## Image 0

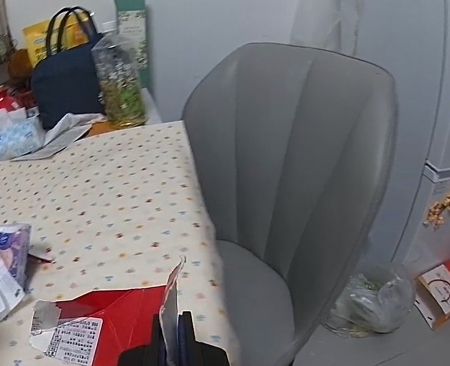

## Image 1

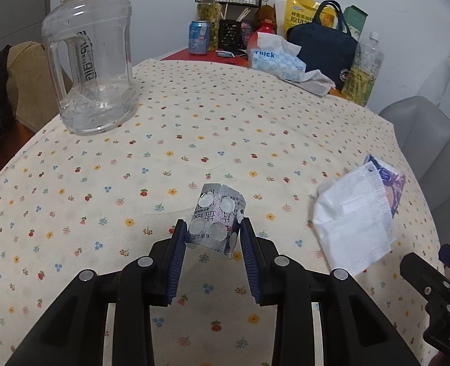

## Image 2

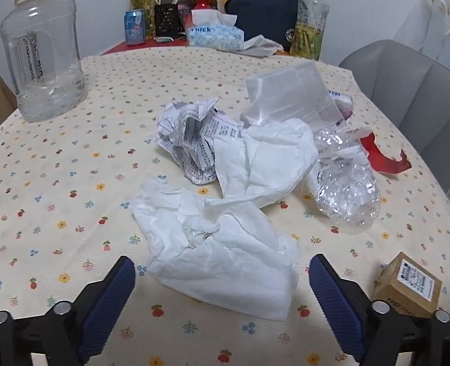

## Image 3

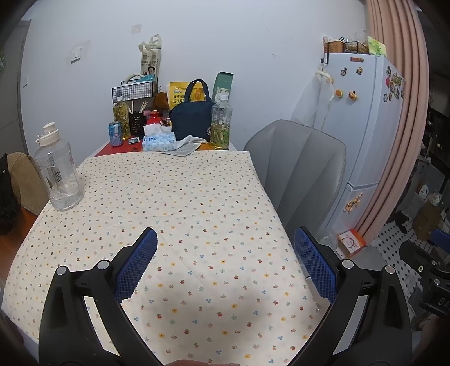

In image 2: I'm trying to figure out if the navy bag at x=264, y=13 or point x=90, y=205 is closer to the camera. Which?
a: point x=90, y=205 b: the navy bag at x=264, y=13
a
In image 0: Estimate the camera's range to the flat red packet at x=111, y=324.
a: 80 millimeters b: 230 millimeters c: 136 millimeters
c
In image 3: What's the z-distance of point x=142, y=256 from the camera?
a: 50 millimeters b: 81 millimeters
b
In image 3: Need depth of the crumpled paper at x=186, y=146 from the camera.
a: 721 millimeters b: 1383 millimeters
a
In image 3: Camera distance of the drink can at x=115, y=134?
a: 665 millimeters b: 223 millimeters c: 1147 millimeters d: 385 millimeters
a
